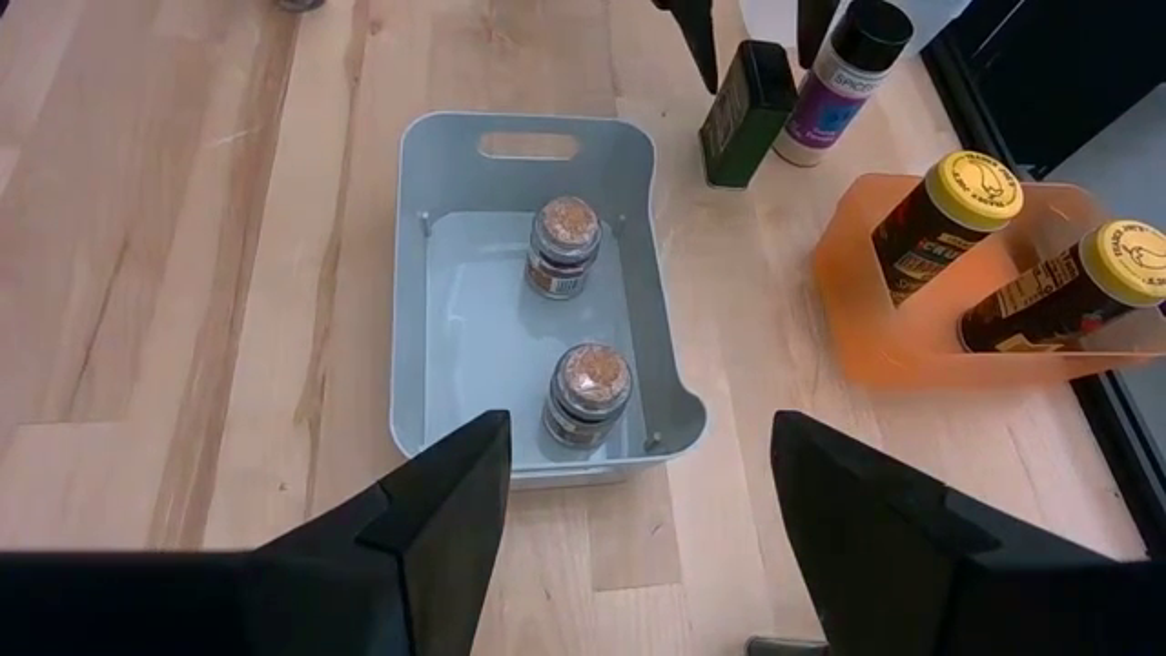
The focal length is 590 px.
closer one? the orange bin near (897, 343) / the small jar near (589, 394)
the small jar
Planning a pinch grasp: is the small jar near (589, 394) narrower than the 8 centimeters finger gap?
yes
